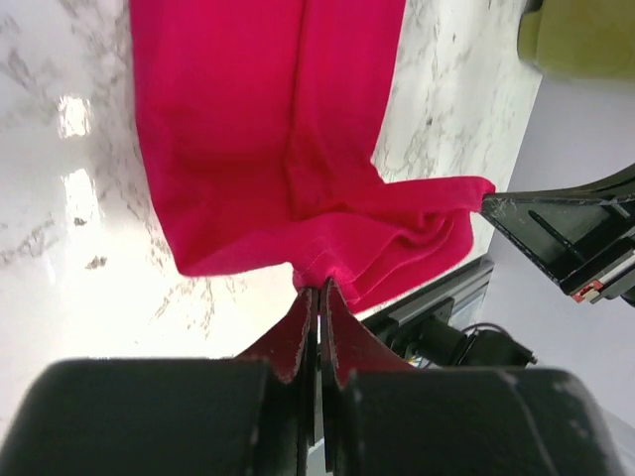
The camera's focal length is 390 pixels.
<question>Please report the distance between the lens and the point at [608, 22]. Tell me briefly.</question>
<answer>Looks like 432 mm.</answer>
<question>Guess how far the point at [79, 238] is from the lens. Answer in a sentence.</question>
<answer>The point at [79, 238] sits about 194 mm away.</answer>
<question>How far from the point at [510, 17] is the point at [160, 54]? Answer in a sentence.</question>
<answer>They're about 454 mm apart.</answer>
